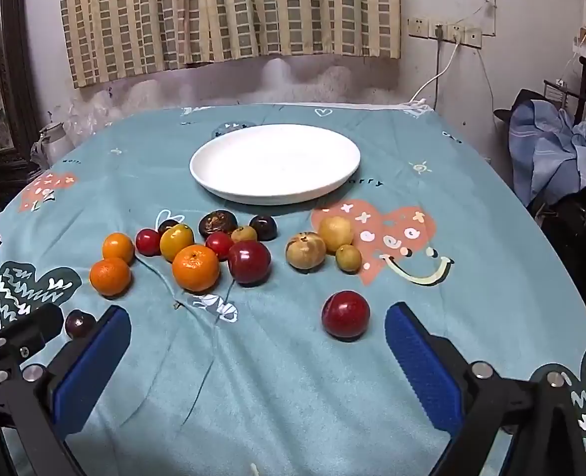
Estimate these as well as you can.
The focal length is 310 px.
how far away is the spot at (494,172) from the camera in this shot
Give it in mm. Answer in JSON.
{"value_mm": 448}
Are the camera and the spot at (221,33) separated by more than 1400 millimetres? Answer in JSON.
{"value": false}
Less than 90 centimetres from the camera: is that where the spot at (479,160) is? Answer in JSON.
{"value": true}
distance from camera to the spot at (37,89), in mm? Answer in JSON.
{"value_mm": 1102}
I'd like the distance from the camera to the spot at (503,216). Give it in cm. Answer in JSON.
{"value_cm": 35.0}
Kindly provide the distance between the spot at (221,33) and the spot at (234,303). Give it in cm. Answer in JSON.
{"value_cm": 99.9}
